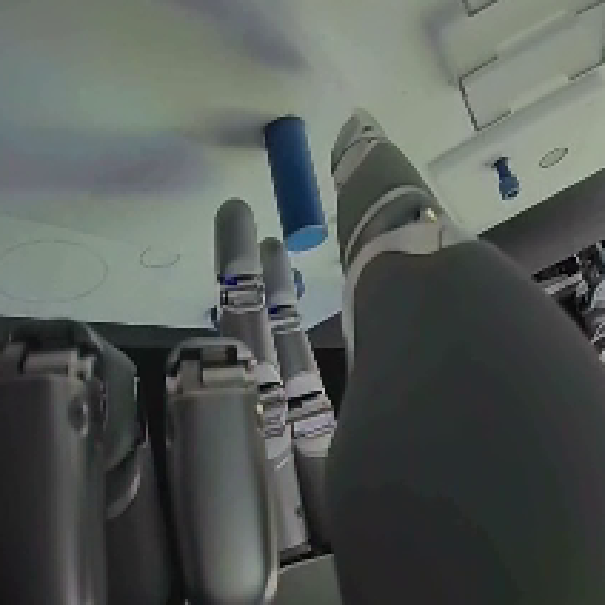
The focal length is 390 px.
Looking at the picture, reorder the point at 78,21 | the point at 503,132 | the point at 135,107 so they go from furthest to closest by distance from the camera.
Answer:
1. the point at 503,132
2. the point at 135,107
3. the point at 78,21

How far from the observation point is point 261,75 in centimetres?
12.8

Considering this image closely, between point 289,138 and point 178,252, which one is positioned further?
point 178,252

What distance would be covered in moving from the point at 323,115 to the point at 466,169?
10.1 cm

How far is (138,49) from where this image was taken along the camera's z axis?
105mm

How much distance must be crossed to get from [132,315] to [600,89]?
313 mm

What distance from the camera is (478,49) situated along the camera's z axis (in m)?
0.117

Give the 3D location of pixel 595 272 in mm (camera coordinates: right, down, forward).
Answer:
(1092, -104, 1171)

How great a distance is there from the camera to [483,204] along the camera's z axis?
0.857ft

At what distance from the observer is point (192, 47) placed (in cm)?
11.1

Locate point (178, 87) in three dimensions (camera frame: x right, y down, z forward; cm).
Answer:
(-4.4, -5.8, 12.2)

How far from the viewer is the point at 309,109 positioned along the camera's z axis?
149 mm

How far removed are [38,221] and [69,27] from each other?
0.274 feet

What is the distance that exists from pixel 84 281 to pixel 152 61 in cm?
13.0

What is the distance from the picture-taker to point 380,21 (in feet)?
0.391

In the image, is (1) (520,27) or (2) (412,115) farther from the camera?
(2) (412,115)

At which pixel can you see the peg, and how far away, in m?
[298, 181], 0.134 m

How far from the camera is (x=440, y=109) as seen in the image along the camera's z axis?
16.6 centimetres
